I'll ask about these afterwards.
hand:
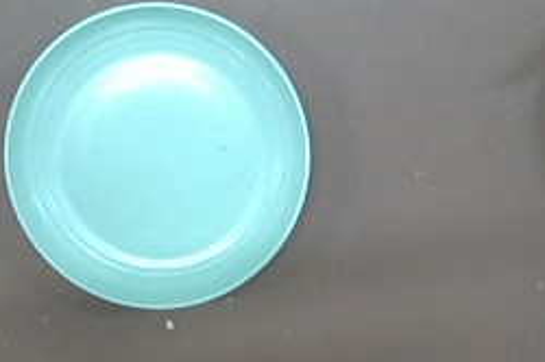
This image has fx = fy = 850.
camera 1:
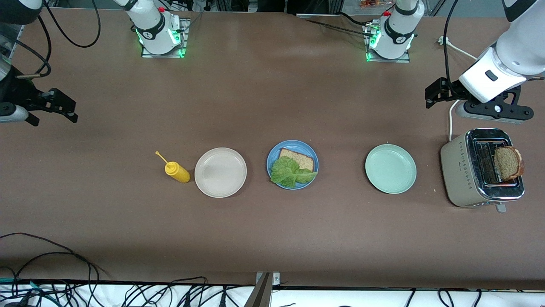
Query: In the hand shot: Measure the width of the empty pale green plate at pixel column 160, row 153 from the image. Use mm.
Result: 201
